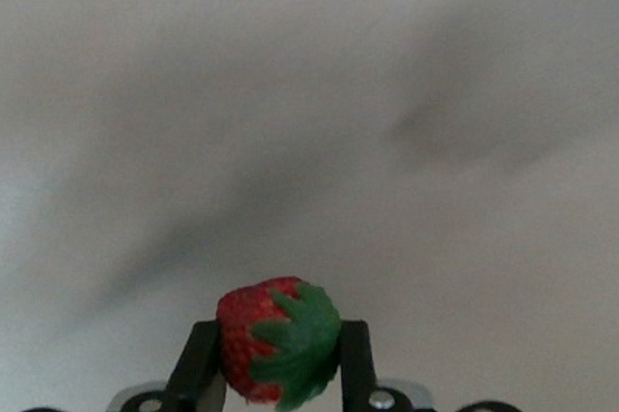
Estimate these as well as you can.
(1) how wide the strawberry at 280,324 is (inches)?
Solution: Probably around 1.1 inches.
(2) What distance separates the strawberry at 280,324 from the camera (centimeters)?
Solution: It's roughly 14.3 centimeters from the lens.
